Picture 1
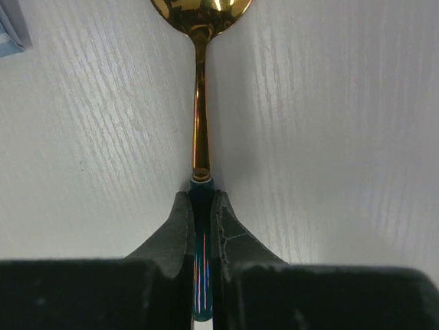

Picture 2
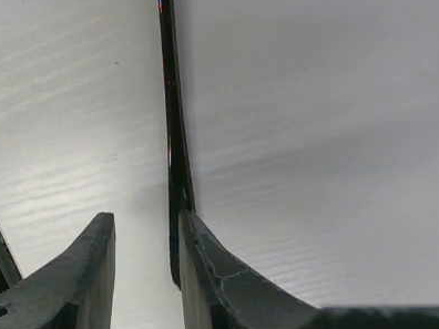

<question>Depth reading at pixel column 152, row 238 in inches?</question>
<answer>The distance between the lens and pixel column 152, row 238 is 7.0 in.</answer>
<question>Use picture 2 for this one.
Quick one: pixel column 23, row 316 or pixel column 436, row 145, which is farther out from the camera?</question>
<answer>Measured from the camera, the farther of pixel column 436, row 145 and pixel column 23, row 316 is pixel column 436, row 145.</answer>
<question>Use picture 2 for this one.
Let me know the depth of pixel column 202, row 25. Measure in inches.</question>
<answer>Pixel column 202, row 25 has a depth from the camera of 6.0 in.</answer>
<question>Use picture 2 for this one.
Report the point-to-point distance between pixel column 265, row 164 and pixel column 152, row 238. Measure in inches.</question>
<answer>The distance separating pixel column 265, row 164 and pixel column 152, row 238 is roughly 2.0 in.</answer>
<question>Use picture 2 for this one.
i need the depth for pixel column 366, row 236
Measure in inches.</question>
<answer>Pixel column 366, row 236 is at a depth of 7.1 in.</answer>
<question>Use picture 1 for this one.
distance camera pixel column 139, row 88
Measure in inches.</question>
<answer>Along the camera's viewing axis, pixel column 139, row 88 is 5.0 in out.</answer>
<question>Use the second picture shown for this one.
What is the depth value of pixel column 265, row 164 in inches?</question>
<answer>The estimated depth of pixel column 265, row 164 from the camera is 6.7 in.</answer>
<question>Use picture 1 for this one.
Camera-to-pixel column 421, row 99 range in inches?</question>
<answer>The depth of pixel column 421, row 99 is 5.3 in.</answer>
